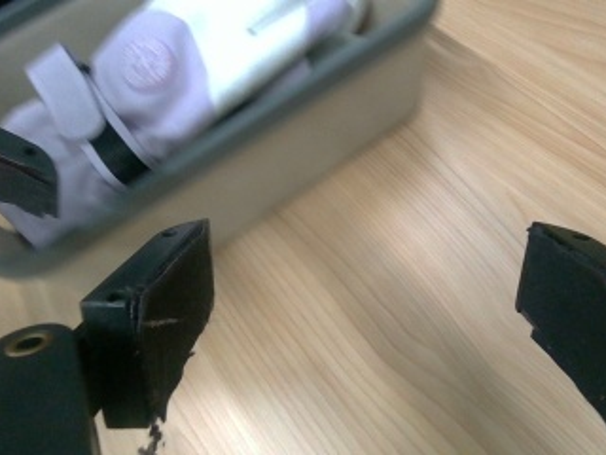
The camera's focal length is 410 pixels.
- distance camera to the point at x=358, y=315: 8.8in
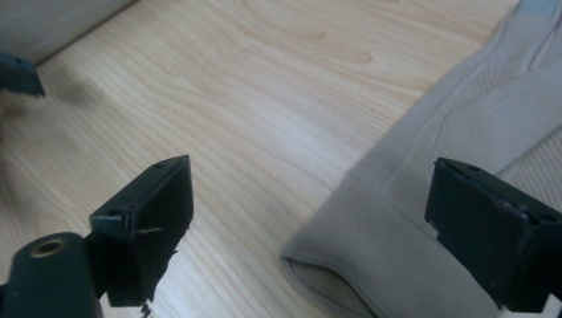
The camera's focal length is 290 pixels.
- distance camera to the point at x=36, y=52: 9.6in
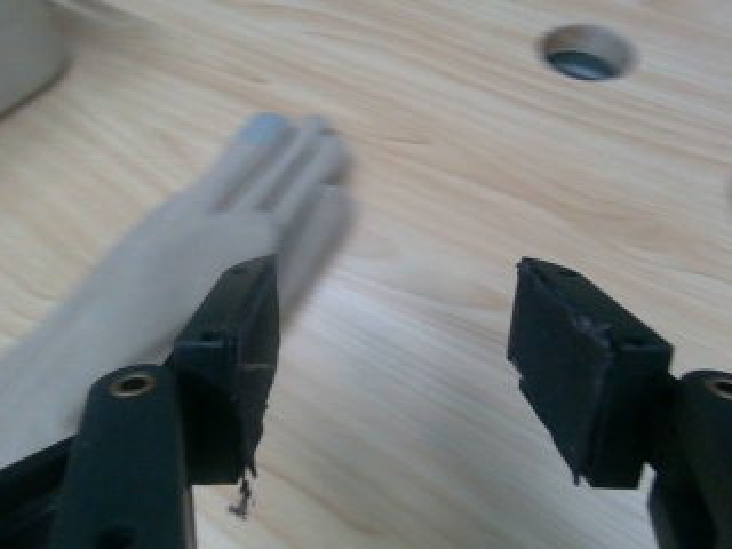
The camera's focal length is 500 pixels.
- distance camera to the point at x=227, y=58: 11.1in
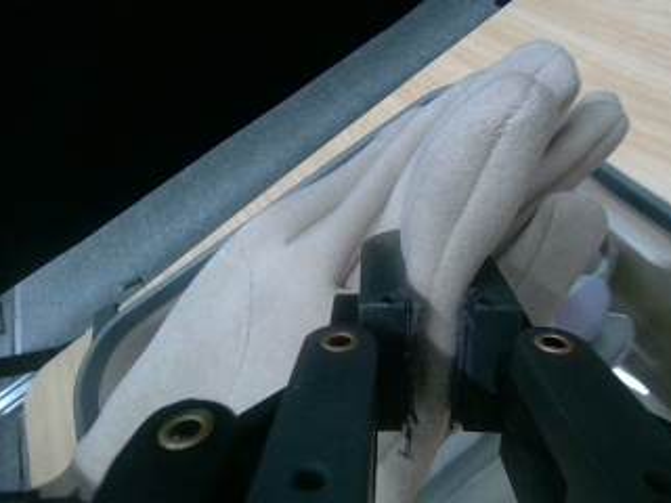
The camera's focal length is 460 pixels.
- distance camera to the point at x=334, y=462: 2.0in
